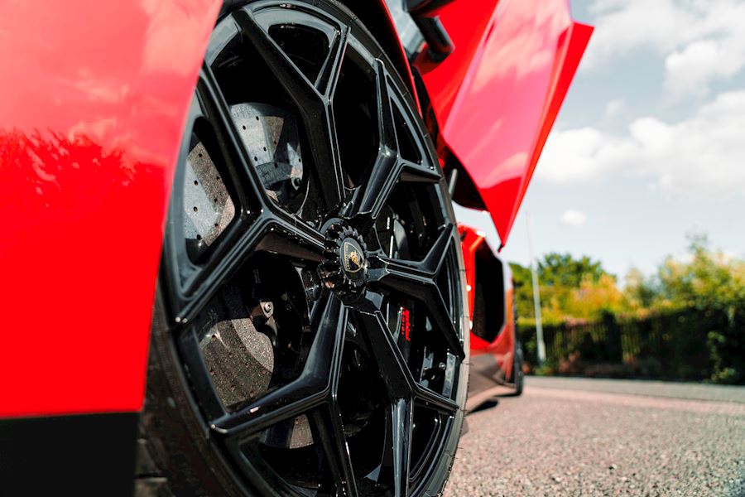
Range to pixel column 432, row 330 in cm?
100.7 centimeters

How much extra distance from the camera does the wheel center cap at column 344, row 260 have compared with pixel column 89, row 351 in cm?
17.2 centimeters

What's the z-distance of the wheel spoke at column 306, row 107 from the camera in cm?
88.1 centimeters

